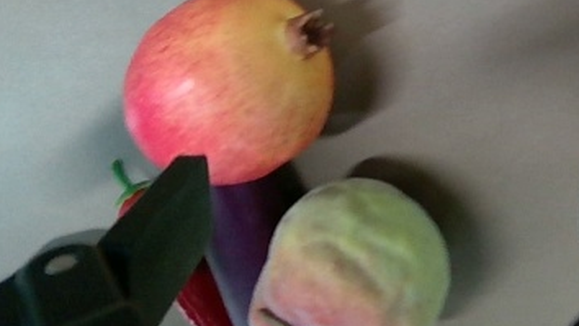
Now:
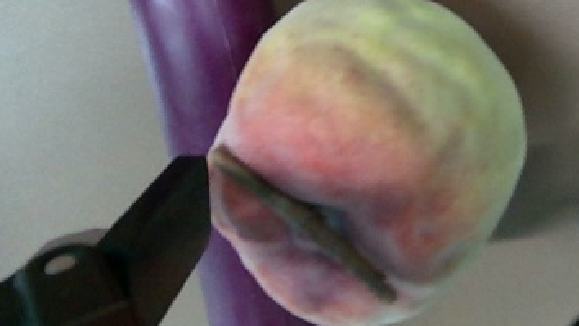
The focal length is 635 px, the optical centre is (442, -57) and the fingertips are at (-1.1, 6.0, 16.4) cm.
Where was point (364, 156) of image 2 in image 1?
[348, 314]
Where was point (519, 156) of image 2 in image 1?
[443, 288]
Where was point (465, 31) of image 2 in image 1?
[404, 211]
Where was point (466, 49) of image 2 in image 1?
[405, 229]
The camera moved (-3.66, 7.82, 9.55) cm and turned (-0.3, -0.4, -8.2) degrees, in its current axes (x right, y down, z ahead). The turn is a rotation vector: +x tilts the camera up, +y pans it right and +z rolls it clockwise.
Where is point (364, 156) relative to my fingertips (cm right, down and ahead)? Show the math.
In image 1: (348, 314)
Lens distortion: small
With the camera's turn undone = (348, 314) rotated by (0.3, 0.4, 8.2) degrees = (301, 292)
Parallax in y = 292 − 156 = 136 px
Pixels from centre = 292 − (-57) = 349 px
Depth = (focal length × move down − pixels from centre × move ahead) / parallax = (635 × 7.82 − 349 × 9.55) / 136 = (4965.7 − 3332.95) / 136 = 1632.75 / 136 = 12.0 cm
Right of the camera = (x − centre x) × depth / focal length = (364 − 442) × 12.0 / 635 = -1.5 cm
Down from the camera = (y − centre y) × depth / focal length = (156 − (-57)) × 12.0 / 635 = 4.0 cm
From the fingertips = (right, down, depth) − fingertips = (-1.5, 4.0, 12.0) − (-1.1, 6.0, 16.4) = (-0.4, -2.0, -4.4) cm
Would the fingertips close on that exact spot? no
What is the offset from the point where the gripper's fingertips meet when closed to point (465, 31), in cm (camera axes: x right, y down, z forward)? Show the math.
In image 1: (404, 211)
Lens distortion: small
With the camera's turn undone = (404, 211) rotated by (0.3, 0.4, 8.2) degrees = (371, 199)
Parallax in y = 199 − 31 = 168 px
Pixels from centre = 199 − (-57) = 256 px
Depth = (focal length × move down − pixels from centre × move ahead) / parallax = (635 × 7.82 − 256 × 9.55) / 168 = (4965.7 − 2444.8) / 168 = 2520.9 / 168 = 15.0 cm
Right of the camera = (x − centre x) × depth / focal length = (465 − 442) × 15.0 / 635 = 0.5 cm
Down from the camera = (y − centre y) × depth / focal length = (31 − (-57)) × 15.0 / 635 = 2.1 cm
From the fingertips = (right, down, depth) − fingertips = (0.5, 2.1, 15.0) − (-1.1, 6.0, 16.4) = (1.6, -3.9, -1.4) cm
Would the fingertips close on that exact spot? no
